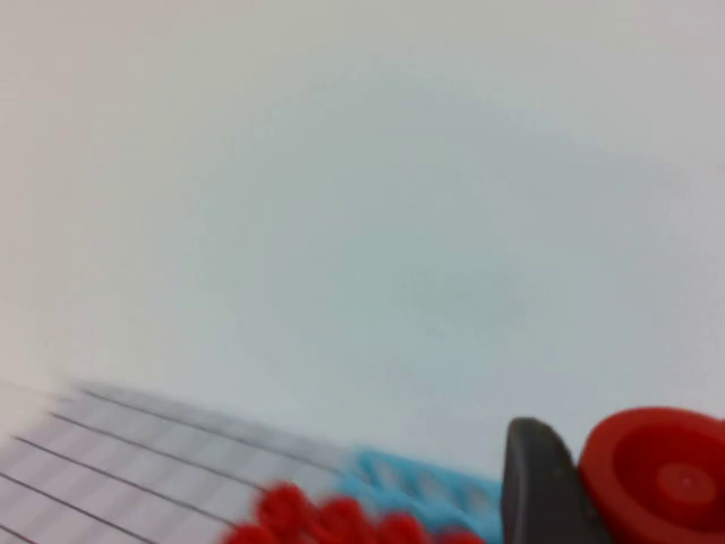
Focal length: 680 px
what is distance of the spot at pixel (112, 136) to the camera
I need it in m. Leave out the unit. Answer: 0.513
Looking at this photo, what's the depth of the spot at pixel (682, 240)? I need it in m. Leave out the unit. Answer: 0.348
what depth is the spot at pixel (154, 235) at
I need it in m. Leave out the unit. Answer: 0.536
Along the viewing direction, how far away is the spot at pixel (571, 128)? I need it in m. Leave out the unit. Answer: 0.354
